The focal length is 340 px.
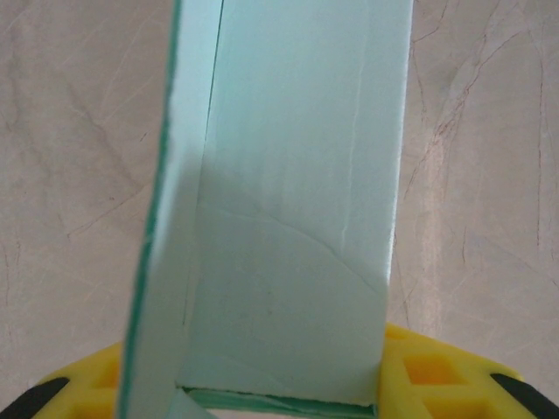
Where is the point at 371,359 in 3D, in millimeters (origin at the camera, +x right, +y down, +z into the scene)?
(18, 29, 66)

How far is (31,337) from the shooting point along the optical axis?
6.22 inches

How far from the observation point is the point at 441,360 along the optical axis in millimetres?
68

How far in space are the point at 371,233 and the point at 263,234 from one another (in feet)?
0.069

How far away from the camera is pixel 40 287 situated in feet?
0.527

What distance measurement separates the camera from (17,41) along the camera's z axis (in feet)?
0.566

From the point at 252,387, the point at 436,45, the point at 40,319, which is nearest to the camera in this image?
the point at 252,387

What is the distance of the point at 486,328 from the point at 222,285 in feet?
0.514

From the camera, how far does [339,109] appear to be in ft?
0.227

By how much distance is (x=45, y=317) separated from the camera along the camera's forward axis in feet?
0.522

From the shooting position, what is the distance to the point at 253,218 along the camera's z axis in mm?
67

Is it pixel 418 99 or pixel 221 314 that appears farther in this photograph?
pixel 418 99

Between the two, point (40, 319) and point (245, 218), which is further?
point (40, 319)

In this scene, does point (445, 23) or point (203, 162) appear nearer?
point (203, 162)

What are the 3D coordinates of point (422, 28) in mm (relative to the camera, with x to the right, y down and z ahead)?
(76, -96, 181)

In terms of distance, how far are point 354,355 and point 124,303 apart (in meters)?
0.131

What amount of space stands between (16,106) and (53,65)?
28 millimetres

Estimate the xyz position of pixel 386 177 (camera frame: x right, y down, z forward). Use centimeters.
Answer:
(2.1, -0.6, 6.9)

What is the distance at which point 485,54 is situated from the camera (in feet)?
0.595

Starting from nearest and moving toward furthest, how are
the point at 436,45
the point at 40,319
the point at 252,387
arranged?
1. the point at 252,387
2. the point at 40,319
3. the point at 436,45

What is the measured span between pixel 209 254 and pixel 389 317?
12.7 cm

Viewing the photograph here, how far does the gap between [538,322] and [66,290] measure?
22.9 cm

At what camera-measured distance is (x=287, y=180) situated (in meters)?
0.068
